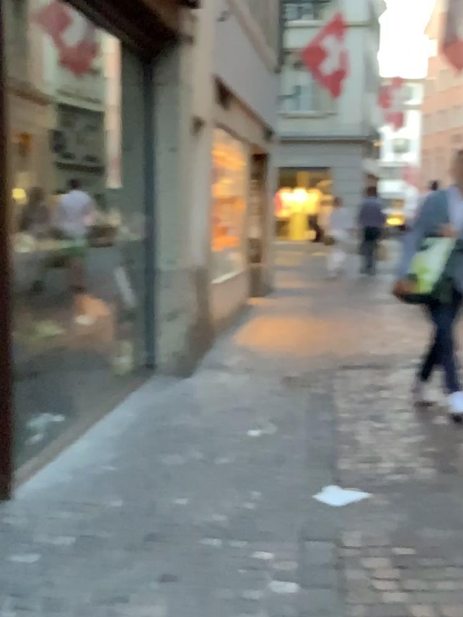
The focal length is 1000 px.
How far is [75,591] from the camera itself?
3.22 meters

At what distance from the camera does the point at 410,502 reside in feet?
14.0

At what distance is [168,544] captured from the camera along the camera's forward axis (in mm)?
3704

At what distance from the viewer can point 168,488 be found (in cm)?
444

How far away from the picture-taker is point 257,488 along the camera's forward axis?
4487mm

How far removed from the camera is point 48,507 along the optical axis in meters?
4.13

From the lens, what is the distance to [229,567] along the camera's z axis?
11.4 feet
